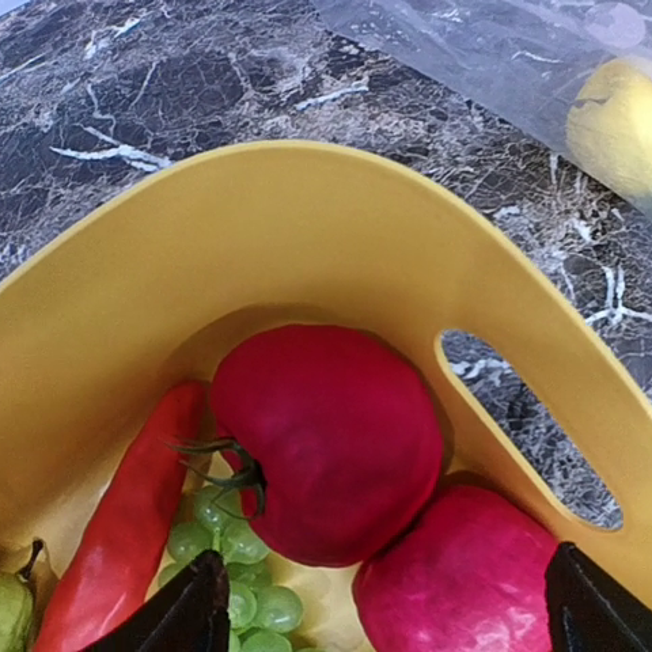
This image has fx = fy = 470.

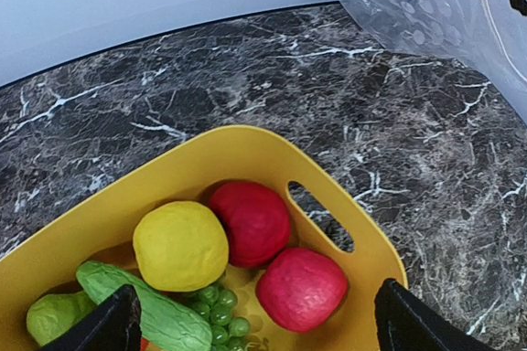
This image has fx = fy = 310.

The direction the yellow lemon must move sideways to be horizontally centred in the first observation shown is left.
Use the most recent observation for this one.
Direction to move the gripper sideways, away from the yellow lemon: right.
